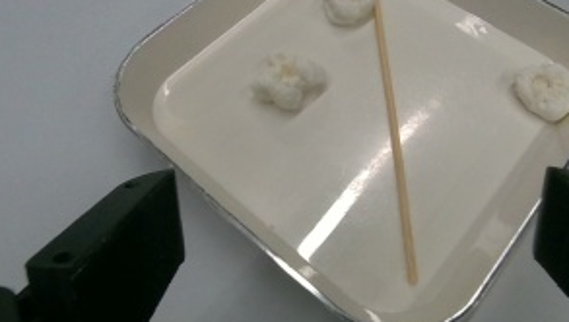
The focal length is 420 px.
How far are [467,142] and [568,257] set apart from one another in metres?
0.08

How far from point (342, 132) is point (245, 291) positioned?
6.9cm

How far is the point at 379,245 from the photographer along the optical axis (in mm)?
143

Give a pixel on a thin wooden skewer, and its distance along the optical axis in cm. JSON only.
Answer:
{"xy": [393, 132], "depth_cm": 16.1}

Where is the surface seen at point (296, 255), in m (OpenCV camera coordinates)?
(0.004, 0.032, 0.143)

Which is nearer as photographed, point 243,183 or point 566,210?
point 566,210

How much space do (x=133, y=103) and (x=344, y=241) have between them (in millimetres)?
93

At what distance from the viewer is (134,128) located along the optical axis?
0.15 meters

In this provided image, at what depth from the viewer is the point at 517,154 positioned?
0.506ft

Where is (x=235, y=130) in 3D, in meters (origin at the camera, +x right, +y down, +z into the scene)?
(-0.019, -0.012, 0.167)

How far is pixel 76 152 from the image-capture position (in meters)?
0.17

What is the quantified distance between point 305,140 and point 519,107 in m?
0.09

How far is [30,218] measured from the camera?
15.8cm

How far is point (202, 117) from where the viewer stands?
17.1cm

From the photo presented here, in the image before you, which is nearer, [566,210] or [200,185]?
[566,210]

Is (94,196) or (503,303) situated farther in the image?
(94,196)

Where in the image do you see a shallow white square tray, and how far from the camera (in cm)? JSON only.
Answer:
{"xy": [195, 179], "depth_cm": 14.2}

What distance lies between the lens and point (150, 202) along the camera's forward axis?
83 millimetres

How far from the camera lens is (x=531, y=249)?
140 mm
